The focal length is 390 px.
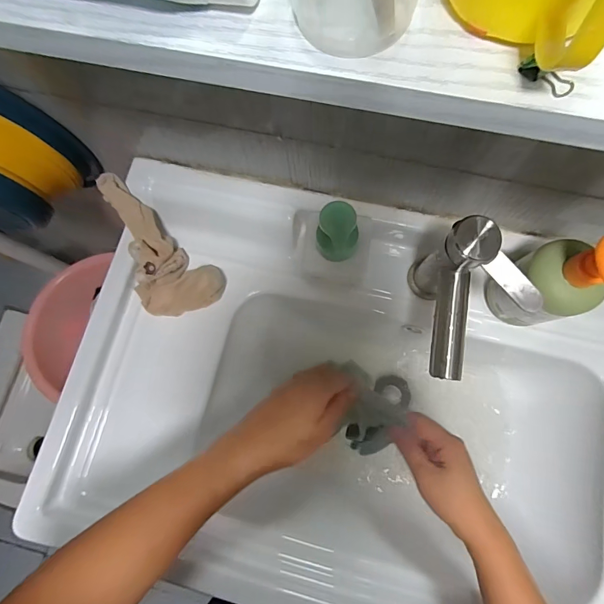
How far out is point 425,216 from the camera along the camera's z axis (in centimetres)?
45.6

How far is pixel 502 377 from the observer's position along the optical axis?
1.817ft

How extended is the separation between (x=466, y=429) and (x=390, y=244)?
0.302m

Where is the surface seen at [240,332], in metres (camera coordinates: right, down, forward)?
(-0.081, 0.039, 0.519)

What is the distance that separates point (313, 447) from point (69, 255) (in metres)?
1.294

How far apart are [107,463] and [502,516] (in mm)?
505

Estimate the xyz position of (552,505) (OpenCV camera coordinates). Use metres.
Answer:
(0.309, 0.251, 0.476)

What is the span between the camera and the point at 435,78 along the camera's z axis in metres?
0.153

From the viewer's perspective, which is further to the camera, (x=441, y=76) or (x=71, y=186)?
(x=71, y=186)

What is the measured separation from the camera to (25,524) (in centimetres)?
42.9

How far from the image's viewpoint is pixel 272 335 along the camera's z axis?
552 mm

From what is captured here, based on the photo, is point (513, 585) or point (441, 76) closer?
point (441, 76)

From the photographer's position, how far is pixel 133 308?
50.7 centimetres

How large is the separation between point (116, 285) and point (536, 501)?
0.599 m

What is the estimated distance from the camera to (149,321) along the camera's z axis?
1.667ft

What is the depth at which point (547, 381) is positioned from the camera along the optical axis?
1.681ft

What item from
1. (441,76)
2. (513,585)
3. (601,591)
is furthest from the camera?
(601,591)

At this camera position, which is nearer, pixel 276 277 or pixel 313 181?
pixel 313 181

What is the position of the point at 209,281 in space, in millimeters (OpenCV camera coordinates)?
(-117, -27, 491)

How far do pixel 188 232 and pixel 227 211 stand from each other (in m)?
0.064

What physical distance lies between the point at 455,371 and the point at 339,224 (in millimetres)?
174

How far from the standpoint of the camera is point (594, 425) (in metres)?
0.464

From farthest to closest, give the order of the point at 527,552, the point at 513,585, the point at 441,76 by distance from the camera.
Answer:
the point at 527,552
the point at 513,585
the point at 441,76
